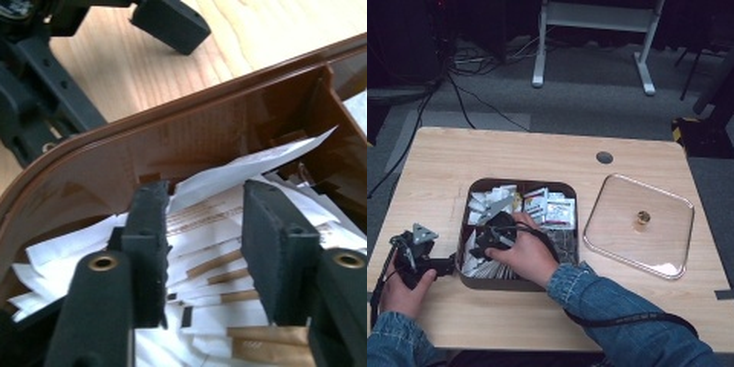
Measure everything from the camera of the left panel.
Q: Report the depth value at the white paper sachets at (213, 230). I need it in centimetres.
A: about 10.6 centimetres
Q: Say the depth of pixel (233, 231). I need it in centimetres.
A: about 10.0 centimetres
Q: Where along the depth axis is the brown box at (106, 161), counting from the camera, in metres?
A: about 0.116 metres
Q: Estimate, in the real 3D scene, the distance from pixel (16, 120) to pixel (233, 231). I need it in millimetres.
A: about 79 millimetres
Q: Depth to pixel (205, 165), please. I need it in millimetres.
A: about 135 millimetres
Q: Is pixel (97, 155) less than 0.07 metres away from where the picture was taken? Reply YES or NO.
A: NO
